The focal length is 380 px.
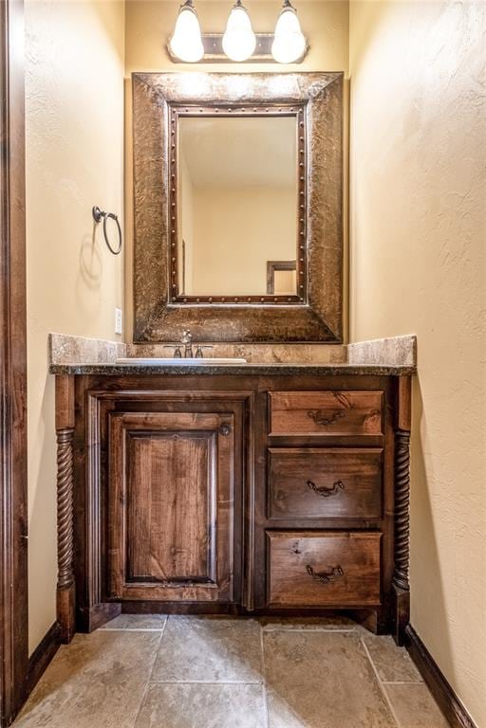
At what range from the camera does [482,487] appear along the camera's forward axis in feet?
2.76

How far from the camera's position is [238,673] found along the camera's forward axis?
104 centimetres

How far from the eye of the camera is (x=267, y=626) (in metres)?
1.22

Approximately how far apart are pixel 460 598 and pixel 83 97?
6.28 ft

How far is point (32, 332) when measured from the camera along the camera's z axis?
1033mm

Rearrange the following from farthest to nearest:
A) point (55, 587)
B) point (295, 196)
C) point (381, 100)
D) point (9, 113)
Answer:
point (295, 196) > point (381, 100) > point (55, 587) > point (9, 113)

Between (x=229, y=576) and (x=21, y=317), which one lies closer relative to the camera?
(x=21, y=317)

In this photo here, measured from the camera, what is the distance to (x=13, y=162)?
35.9 inches

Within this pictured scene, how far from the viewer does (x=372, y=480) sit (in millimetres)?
1188

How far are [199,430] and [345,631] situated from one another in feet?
2.60

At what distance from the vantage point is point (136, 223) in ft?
5.90

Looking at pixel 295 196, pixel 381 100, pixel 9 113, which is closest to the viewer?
pixel 9 113

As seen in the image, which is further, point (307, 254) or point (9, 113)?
point (307, 254)

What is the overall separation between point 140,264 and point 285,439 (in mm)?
1130

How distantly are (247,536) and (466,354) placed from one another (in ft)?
2.70

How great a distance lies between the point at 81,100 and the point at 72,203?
1.28 ft

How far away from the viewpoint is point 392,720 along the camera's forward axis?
917 mm

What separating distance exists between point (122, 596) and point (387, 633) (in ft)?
2.77

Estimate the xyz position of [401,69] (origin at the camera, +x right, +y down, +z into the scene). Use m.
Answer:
(0.52, -0.96, 1.23)

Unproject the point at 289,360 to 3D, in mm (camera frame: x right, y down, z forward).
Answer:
(226, -16, 1818)

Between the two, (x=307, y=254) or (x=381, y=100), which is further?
(x=307, y=254)

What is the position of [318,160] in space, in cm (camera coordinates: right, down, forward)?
(35, -96, 178)

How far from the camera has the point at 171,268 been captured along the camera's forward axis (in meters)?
1.81
